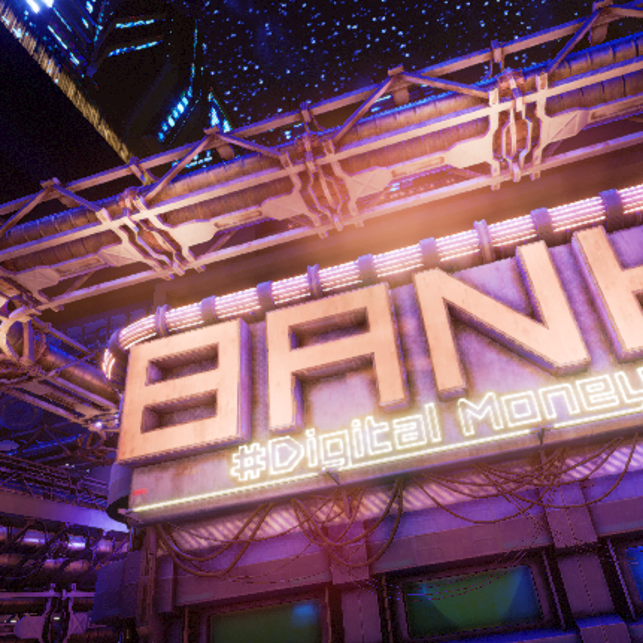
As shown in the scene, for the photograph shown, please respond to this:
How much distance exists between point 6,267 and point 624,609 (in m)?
18.4

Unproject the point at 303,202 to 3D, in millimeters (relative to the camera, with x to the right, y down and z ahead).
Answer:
(-381, -3128, 13061)

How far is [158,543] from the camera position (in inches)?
488

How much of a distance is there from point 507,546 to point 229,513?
22.1ft

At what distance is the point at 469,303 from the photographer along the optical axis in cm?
1113

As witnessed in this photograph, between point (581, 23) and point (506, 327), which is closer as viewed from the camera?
point (506, 327)

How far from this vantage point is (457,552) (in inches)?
396

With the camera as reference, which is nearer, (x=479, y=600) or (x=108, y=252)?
(x=479, y=600)

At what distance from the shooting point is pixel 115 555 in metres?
21.3

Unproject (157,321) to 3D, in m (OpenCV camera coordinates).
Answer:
(-4.92, 0.05, 15.41)

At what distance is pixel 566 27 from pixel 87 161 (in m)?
71.4

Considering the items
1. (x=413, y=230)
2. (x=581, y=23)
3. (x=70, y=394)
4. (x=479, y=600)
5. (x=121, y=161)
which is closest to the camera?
(x=479, y=600)

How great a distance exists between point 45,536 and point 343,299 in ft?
49.3

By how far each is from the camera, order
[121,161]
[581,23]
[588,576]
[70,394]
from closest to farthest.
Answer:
[588,576]
[581,23]
[70,394]
[121,161]

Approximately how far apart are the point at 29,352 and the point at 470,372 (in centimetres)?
1624

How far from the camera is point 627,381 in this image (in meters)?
9.53

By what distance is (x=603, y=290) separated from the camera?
10.1 metres

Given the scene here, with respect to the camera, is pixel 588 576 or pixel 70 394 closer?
pixel 588 576

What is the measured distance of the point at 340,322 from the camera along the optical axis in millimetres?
12525

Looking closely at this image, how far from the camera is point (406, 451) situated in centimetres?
1054

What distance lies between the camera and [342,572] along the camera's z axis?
10.6m

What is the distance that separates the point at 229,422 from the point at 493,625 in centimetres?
759

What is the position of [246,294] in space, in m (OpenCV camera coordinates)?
(-2.14, -0.76, 14.80)
